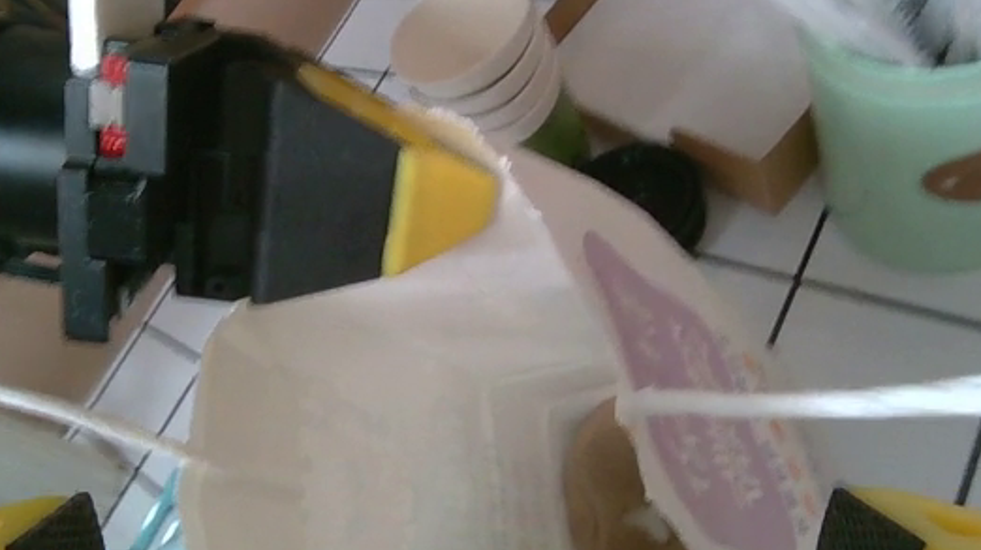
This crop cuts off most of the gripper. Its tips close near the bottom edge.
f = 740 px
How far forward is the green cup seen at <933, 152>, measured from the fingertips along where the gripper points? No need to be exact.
Estimated 9 in.
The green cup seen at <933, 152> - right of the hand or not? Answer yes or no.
Yes
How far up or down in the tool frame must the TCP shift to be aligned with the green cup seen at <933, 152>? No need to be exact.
Move 1 in down.
